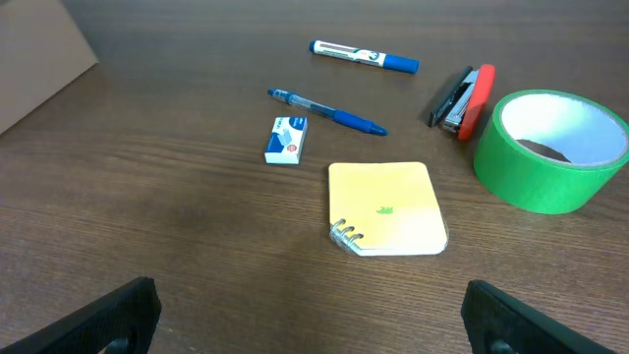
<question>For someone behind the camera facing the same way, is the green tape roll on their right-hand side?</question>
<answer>yes</answer>
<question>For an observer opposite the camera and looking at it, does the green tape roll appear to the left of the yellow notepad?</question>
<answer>yes</answer>
